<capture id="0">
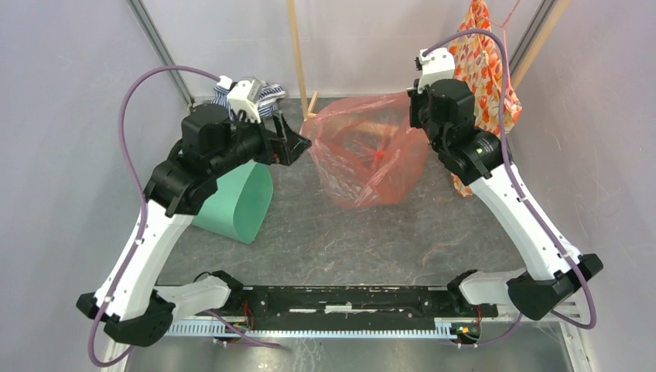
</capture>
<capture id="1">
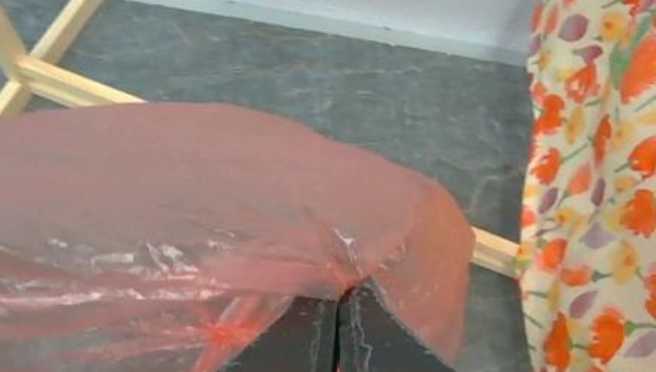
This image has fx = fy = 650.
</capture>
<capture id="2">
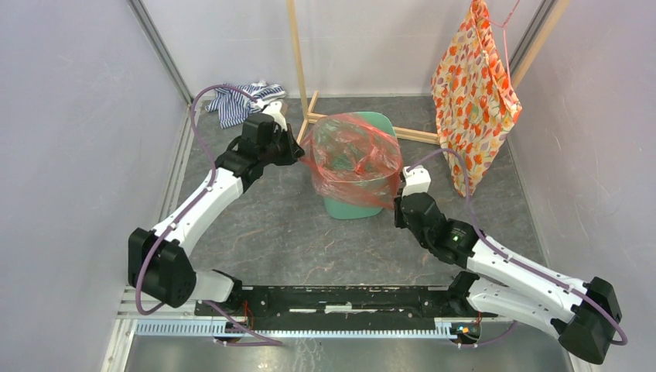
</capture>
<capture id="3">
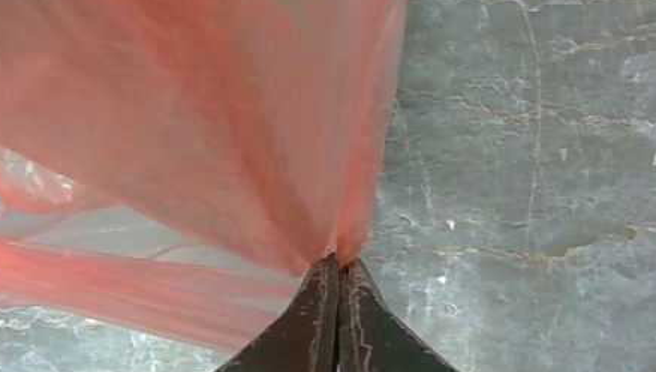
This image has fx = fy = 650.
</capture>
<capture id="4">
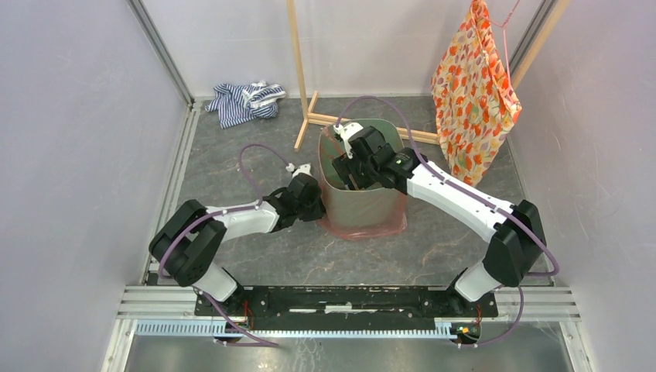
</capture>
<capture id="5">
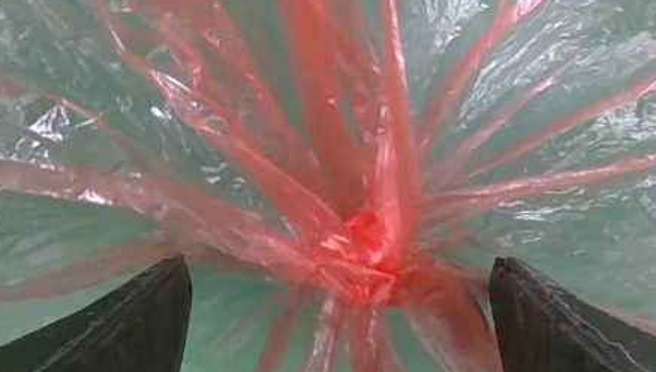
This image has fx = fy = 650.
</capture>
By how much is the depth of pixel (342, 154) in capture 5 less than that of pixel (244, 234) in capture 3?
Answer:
135 millimeters.
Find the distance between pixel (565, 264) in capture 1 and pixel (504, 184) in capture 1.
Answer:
149 millimeters.
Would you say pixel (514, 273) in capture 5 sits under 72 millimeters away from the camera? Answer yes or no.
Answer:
No.
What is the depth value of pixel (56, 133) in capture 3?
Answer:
292 millimeters.
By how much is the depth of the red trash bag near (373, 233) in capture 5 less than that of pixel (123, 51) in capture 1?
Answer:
472 millimeters.
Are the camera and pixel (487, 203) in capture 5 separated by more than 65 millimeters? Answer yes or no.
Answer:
Yes.
